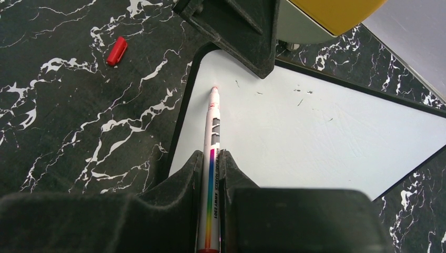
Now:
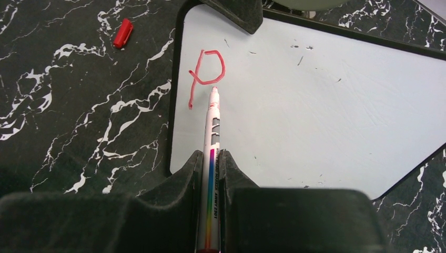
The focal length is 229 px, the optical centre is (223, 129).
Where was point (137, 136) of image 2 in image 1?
[128, 157]
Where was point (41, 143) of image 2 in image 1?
[21, 163]
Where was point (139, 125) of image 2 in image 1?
[130, 145]
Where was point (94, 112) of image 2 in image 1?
[83, 130]
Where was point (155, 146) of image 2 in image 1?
[146, 167]
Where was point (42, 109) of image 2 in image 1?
[25, 126]
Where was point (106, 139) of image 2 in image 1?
[95, 159]
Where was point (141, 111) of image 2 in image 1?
[133, 131]
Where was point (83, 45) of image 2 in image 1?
[74, 60]
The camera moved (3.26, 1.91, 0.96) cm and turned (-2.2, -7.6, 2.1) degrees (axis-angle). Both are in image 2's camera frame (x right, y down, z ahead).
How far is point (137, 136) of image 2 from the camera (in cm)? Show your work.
Same point in image 1: (128, 157)
Lens distortion: small
Corrected for the turn = (128, 157) rotated by (2.2, 7.6, -2.1) degrees = (163, 150)
Parallax in x = 163 - 137 = 26 px
Pixels from centre = 163 - 223 = -60 px
Depth = (focal length × move right - pixels from centre × move ahead) / parallax = (229 × 3.26 - (-60) × 0.96) / 26 = (746.54 - (-57.6)) / 26 = 804.14 / 26 = 30.9 cm
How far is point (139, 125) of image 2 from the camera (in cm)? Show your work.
Same point in image 1: (130, 145)
Lens distortion: small
Corrected for the turn = (130, 145) rotated by (2.2, 7.6, -2.1) degrees = (164, 138)
Parallax in x = 164 - 139 = 25 px
Pixels from centre = 164 - 223 = -59 px
Depth = (focal length × move right - pixels from centre × move ahead) / parallax = (229 × 3.26 - (-59) × 0.96) / 25 = (746.54 - (-56.64)) / 25 = 803.18 / 25 = 32.1 cm
